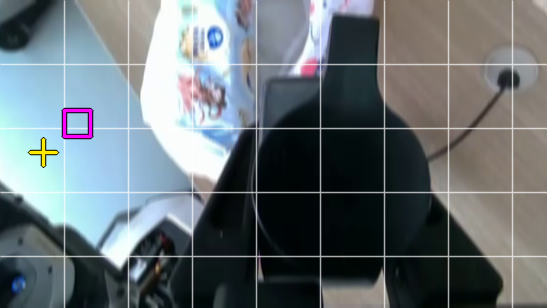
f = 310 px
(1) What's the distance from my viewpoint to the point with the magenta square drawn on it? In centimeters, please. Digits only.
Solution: 133.3
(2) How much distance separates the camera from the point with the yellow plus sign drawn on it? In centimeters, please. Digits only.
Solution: 134.5
